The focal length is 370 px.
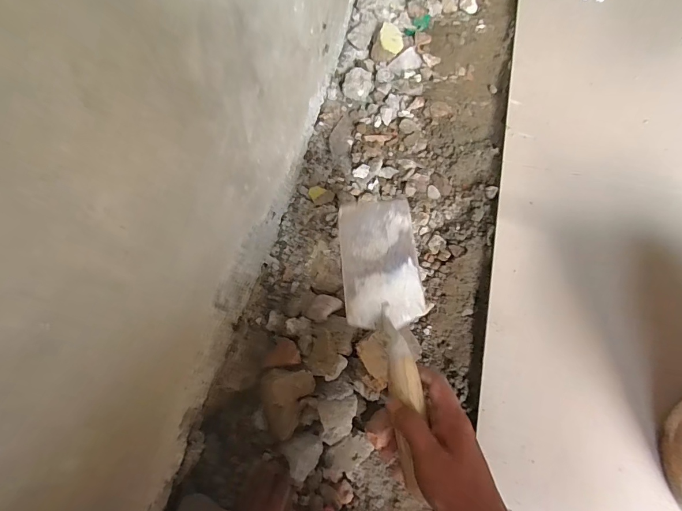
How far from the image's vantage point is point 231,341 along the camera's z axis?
19.55 inches

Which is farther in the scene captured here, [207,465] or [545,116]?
[545,116]

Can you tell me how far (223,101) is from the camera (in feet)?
1.129

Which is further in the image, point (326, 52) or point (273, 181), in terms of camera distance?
point (326, 52)

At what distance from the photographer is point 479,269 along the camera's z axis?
596mm

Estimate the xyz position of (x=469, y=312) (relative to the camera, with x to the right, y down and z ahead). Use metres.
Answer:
(0.196, 0.087, 0.573)

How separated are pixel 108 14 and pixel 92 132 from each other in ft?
0.208

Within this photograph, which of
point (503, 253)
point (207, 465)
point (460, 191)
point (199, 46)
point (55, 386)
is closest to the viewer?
point (55, 386)

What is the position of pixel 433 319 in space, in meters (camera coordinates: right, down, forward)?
(0.144, 0.100, 0.585)

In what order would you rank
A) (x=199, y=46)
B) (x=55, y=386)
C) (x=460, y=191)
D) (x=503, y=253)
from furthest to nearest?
(x=460, y=191), (x=503, y=253), (x=199, y=46), (x=55, y=386)

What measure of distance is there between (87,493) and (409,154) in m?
0.636

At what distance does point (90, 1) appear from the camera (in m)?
0.190

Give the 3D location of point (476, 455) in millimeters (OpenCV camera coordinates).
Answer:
(116, 171, 321)

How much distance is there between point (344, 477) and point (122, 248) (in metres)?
0.415

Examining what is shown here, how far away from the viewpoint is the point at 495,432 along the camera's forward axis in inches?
19.63

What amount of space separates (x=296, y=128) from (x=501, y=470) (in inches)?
21.84

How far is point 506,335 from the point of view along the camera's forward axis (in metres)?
0.538

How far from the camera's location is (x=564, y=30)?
2.524ft

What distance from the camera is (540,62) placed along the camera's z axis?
73.6cm

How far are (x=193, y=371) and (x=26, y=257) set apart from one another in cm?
25.5

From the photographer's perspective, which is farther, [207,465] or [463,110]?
[463,110]

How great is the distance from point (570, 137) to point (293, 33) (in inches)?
20.98

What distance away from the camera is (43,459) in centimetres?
22.9
